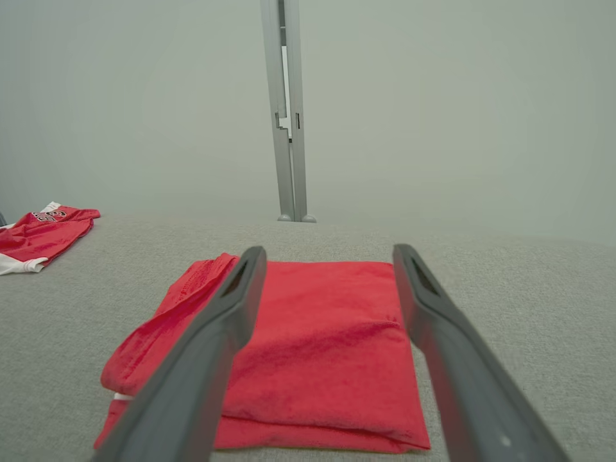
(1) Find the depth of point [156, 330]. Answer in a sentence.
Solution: Point [156, 330] sits about 243mm away.
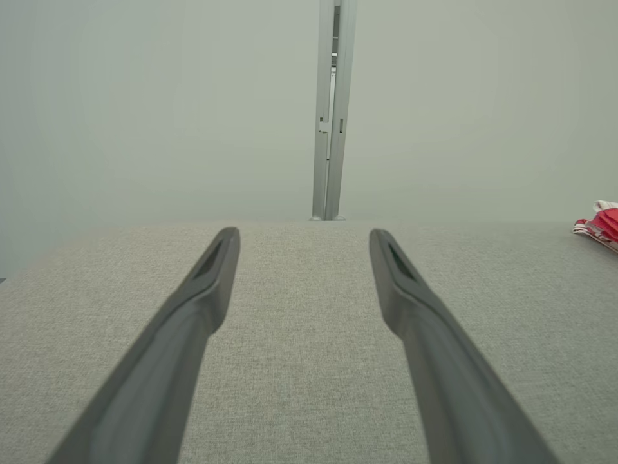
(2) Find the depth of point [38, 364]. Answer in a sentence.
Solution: Point [38, 364] sits about 256mm away.
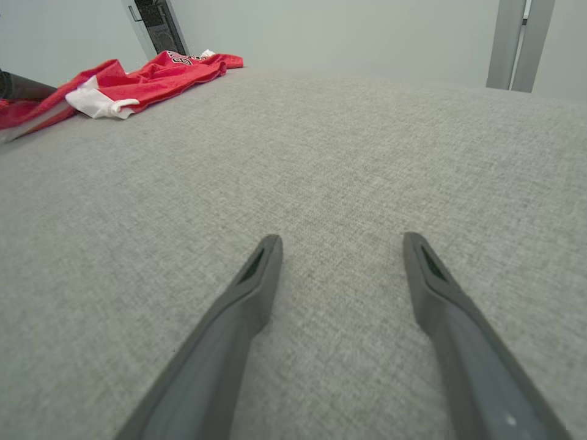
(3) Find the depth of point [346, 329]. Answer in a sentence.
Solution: Point [346, 329] sits about 87mm away.
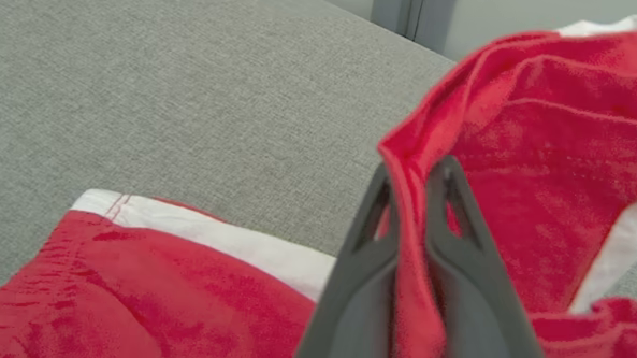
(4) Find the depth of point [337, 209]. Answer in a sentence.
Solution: Point [337, 209] sits about 264mm away.
